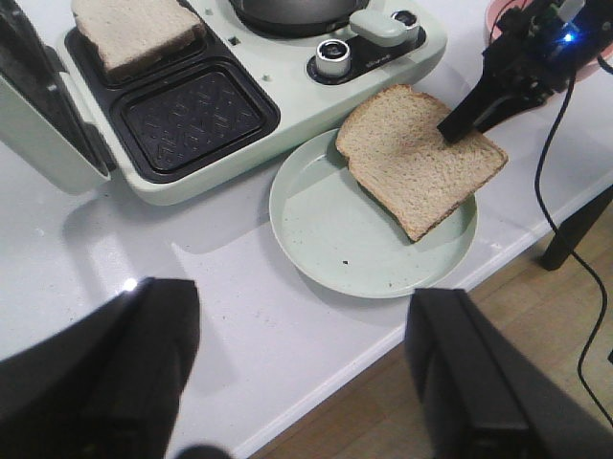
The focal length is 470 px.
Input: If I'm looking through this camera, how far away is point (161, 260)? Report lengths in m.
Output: It's roughly 0.420 m from the lens.
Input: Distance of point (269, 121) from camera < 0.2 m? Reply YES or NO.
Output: NO.
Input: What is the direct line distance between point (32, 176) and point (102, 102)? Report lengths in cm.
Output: Approximately 11.2 cm.
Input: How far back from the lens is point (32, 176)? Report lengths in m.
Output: It's roughly 0.475 m from the lens.
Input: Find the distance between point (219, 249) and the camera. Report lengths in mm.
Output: About 425 mm from the camera.
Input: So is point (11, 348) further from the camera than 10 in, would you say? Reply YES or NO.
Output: YES.
